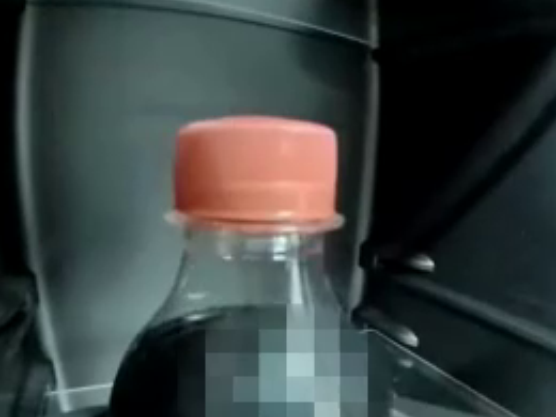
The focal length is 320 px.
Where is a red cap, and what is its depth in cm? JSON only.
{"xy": [246, 170], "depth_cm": 7.5}
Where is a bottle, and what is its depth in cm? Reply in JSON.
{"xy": [246, 413], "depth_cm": 7.5}
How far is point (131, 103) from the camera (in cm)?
20.2
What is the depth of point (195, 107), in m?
0.22
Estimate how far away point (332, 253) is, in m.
0.30
